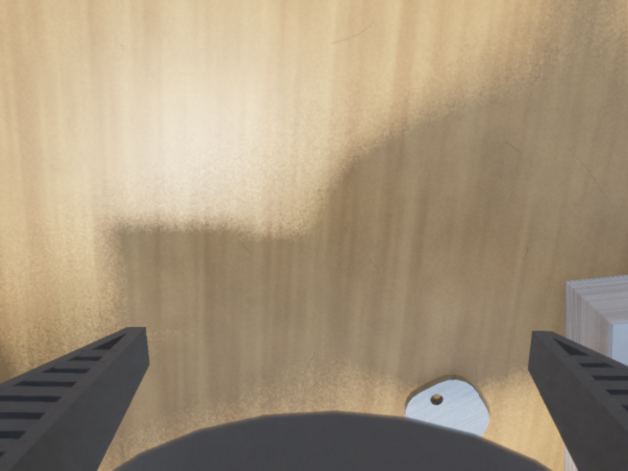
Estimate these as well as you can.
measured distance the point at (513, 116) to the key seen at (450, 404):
0.088 m.
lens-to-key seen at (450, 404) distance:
0.176 m.
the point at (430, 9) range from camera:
0.147 m.
